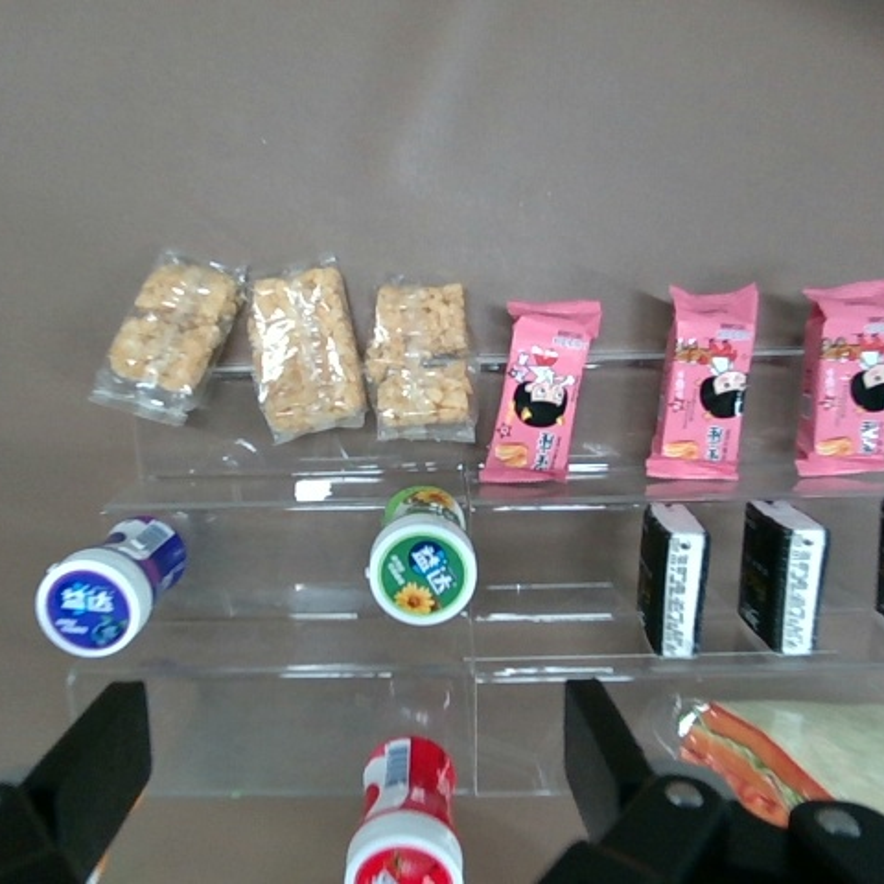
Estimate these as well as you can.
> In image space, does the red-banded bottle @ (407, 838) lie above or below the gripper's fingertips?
below
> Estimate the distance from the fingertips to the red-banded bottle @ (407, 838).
208 mm
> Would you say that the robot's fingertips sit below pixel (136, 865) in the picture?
no
